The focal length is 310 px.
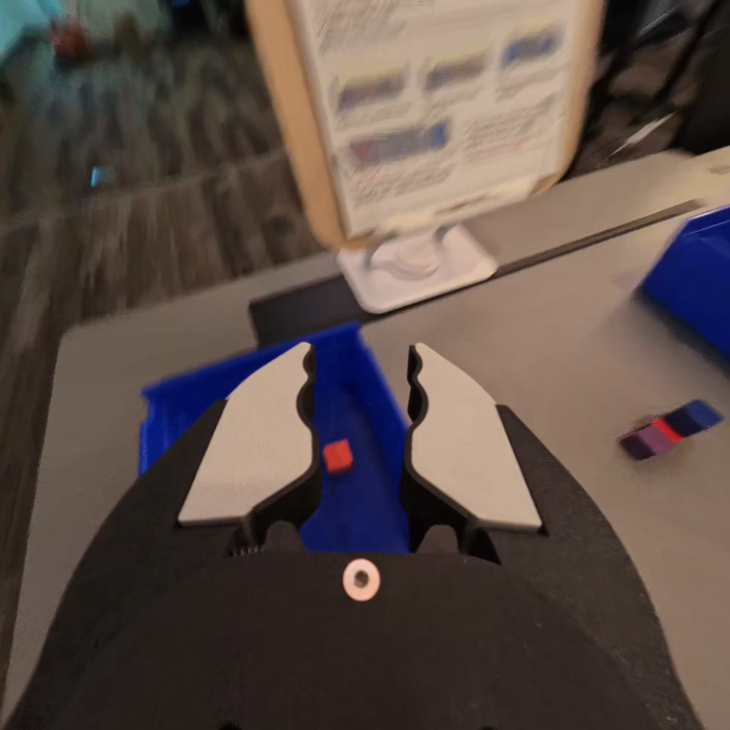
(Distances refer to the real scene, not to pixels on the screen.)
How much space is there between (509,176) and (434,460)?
403mm

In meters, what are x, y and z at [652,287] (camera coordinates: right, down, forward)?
(0.411, -0.111, 0.438)

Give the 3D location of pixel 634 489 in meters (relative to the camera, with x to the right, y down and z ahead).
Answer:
(0.273, 0.127, 0.311)

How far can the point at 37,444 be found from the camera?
3.758ft

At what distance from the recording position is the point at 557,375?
384mm

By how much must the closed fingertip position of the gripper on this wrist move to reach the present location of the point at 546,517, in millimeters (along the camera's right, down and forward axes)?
(38, 39, -81)

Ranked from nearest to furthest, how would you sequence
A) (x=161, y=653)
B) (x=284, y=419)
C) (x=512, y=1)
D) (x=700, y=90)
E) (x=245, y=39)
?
1. (x=161, y=653)
2. (x=284, y=419)
3. (x=512, y=1)
4. (x=700, y=90)
5. (x=245, y=39)

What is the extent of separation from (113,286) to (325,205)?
1.861 metres

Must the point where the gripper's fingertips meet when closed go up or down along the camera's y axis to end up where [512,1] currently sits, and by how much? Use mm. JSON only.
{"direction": "up", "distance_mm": 322}

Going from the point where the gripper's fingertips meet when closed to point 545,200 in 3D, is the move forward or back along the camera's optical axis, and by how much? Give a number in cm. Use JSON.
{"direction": "forward", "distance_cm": 44.8}

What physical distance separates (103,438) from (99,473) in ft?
0.144

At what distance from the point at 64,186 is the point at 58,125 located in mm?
1454

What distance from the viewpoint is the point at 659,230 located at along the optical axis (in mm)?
526

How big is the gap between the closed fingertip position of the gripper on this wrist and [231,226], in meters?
2.080

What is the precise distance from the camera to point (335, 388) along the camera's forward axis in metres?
0.387

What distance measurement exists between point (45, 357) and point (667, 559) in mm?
2047

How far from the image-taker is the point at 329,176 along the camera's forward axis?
295mm

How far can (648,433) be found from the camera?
316 millimetres

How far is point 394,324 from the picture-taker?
442 millimetres

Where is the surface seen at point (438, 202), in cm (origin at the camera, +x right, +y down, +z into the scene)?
(8.2, -18.3, 34.3)

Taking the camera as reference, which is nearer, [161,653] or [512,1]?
[161,653]

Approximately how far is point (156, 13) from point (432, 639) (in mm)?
7128

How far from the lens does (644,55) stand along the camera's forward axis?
3018mm

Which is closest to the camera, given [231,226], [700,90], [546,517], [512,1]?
[546,517]

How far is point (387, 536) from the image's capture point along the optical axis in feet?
0.977

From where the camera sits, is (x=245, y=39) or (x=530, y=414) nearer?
(x=530, y=414)

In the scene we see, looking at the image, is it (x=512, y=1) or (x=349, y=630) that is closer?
(x=349, y=630)
